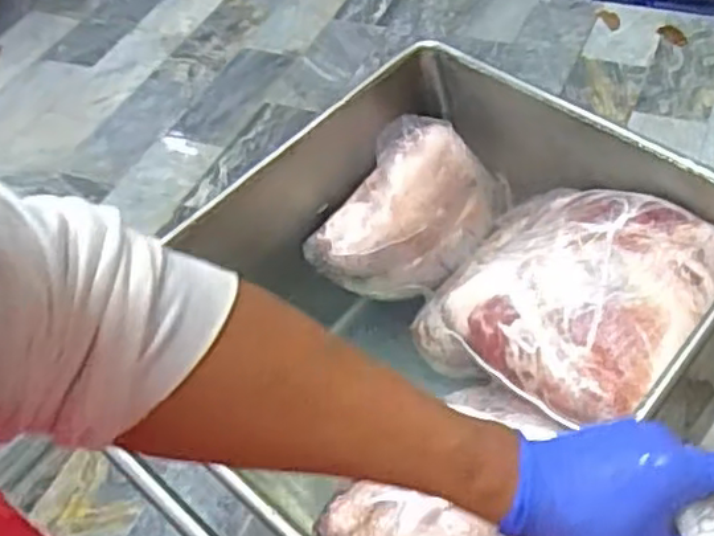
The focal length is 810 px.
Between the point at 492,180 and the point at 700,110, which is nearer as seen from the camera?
the point at 492,180

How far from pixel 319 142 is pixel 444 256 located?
0.282m

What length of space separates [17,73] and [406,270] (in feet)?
6.104

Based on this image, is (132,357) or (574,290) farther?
(574,290)

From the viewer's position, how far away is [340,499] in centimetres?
98.5

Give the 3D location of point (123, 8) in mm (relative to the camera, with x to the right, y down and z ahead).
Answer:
(-730, -837, 2748)

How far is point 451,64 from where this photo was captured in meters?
1.247

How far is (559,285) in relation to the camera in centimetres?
101.6

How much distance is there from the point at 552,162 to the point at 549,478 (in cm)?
84.9

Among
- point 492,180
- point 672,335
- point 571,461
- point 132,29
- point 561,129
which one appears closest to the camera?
point 571,461

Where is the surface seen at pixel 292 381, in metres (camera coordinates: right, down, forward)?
(-0.028, 0.054, 0.412)

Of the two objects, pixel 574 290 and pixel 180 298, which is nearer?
pixel 180 298

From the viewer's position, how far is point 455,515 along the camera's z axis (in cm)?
91.6

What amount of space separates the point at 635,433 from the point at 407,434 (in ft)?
0.466

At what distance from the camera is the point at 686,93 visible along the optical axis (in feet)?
6.321

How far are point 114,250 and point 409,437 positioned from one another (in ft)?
0.547

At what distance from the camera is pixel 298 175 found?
4.350 feet

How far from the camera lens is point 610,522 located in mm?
437

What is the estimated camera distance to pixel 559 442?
470 millimetres

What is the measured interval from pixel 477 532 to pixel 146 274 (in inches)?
24.07

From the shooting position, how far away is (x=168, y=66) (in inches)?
99.55

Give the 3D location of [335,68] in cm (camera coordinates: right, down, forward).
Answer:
(-5.8, -57.3, 234.8)

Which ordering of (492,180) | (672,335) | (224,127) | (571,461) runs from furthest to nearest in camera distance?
(224,127), (492,180), (672,335), (571,461)
